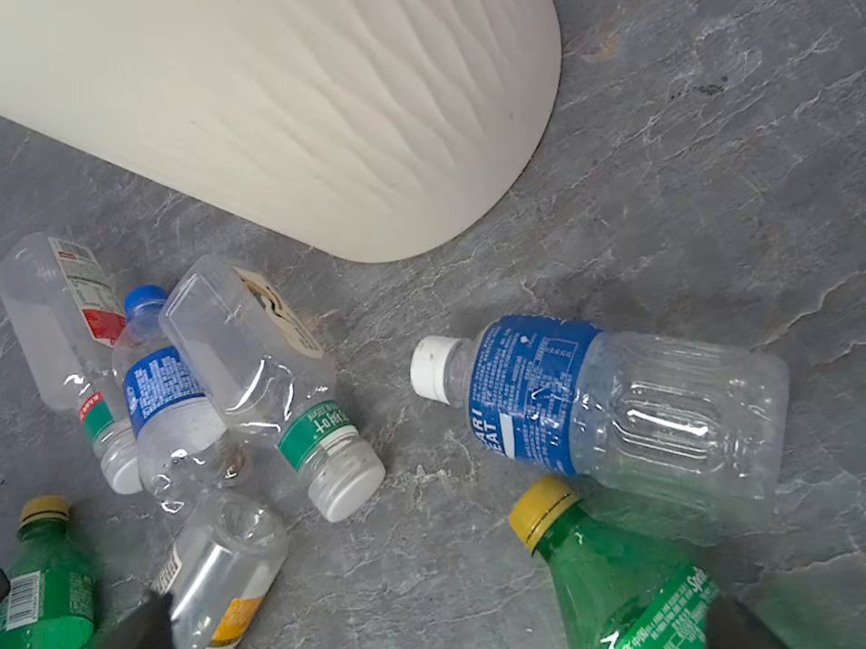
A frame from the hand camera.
Can u tell how long the Pocari bottle at (662, 416) is
Spell it out. sixteen centimetres
Could you estimate how far the green bottle at (632, 594) is from the camera? Spell it out. twenty-three centimetres
